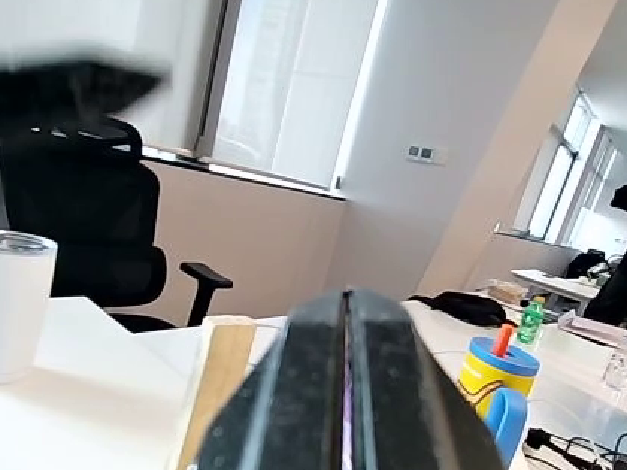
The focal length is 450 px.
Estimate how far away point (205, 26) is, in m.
1.821
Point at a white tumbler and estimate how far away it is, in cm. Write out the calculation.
Location: (5, 303)
Opposite edges: (6, 230), (6, 382)
Apparent size = 382 − 230 = 152 px
Actual size ≈ 18.2 cm
Depth = focal length × actual size ÷ apparent size = 450 × 18.2 ÷ 152 = 53.9 cm
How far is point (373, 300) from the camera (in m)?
0.084
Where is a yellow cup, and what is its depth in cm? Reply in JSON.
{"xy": [491, 382], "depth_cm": 50.8}
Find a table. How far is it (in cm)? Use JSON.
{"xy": [45, 460], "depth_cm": 45.1}
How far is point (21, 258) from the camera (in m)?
0.500
